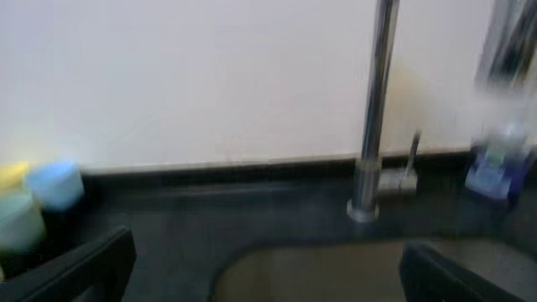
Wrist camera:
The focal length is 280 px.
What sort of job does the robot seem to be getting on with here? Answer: It seems to be working at a kitchen sink, though the exact task isn't clear.
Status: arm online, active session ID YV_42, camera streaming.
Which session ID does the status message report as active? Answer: The active session ID is YV_42.
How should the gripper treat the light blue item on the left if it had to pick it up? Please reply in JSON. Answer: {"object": "light blue item on the left", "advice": "approach slowly, grip it gently and avoid knocking the items beside it"}
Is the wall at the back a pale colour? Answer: Yes, it's whitish.
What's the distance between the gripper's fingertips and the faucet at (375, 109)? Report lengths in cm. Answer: Around 30.5 cm
